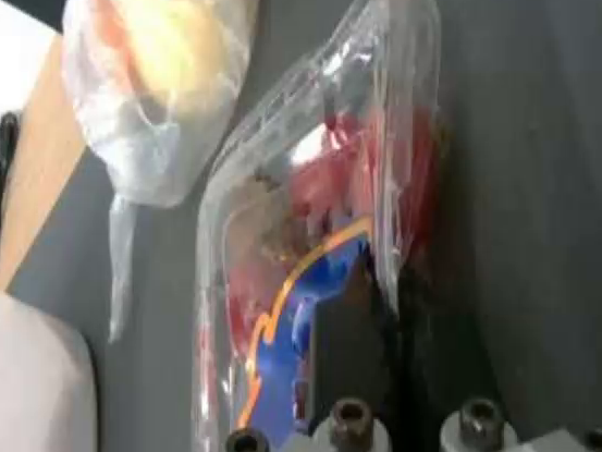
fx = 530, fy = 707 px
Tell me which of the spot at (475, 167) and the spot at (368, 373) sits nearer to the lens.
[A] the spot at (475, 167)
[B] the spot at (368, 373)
B

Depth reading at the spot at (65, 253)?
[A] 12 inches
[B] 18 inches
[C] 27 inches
B

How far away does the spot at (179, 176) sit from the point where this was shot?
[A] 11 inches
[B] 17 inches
A

